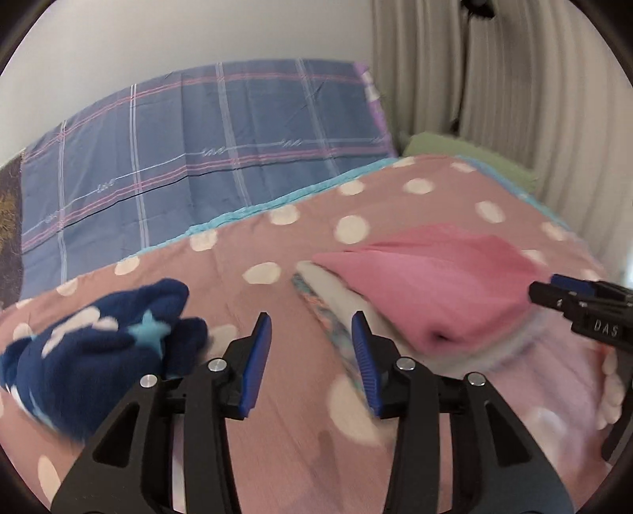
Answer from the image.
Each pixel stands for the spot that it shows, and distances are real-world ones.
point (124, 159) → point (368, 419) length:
815mm
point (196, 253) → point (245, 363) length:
457mm
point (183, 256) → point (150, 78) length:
690mm
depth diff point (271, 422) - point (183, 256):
-299mm
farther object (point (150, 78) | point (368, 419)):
Point (150, 78)
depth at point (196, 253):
473mm
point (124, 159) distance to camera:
515mm
